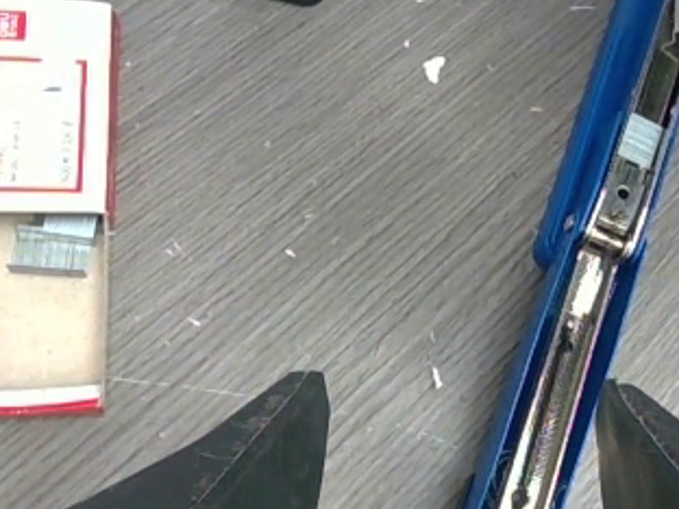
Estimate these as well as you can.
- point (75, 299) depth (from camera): 9.7 inches
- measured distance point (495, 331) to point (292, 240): 2.7 inches
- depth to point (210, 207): 10.4 inches
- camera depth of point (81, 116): 10.2 inches
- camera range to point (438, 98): 11.3 inches
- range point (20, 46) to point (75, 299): 3.0 inches
